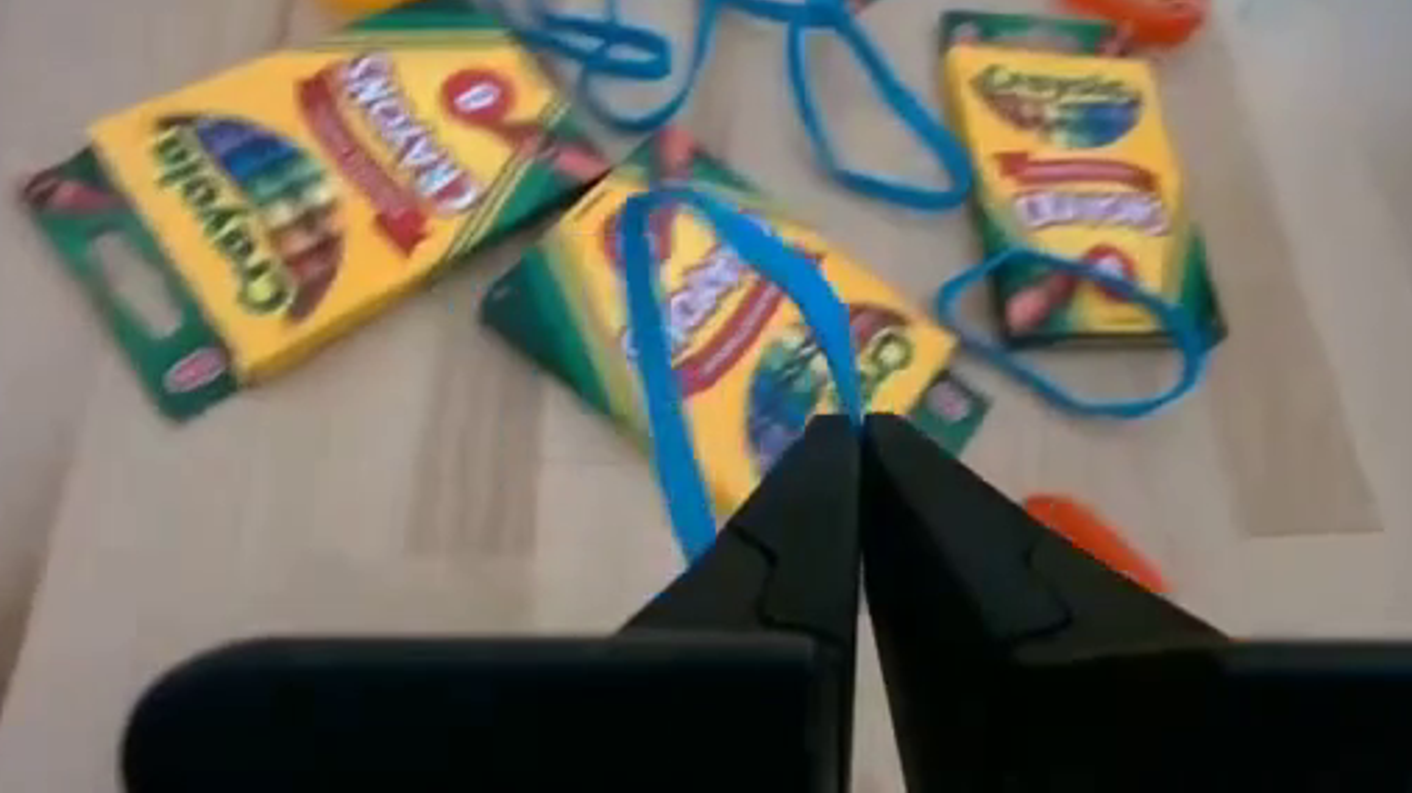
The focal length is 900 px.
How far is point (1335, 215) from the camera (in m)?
0.305
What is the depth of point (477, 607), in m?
0.191
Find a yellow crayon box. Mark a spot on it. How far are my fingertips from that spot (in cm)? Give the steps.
Where the fingertips would meet: at (851, 450), depth ≈ 10.9 cm
Yellow crayon box: at (304, 179), depth ≈ 20.9 cm
Forward = object depth - fingertip depth = 20.9 - 10.9 = 10.0 cm
Right of the fingertips ≈ -11.8 cm
Down from the fingertips ≈ -4.6 cm
Distance = √(forward² + right² + down²) = √(10.0² + (-11.8)² + (-4.6)²) = 16.1 cm
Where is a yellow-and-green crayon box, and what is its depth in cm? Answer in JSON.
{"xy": [1054, 107], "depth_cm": 27.8}
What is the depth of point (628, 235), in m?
0.223
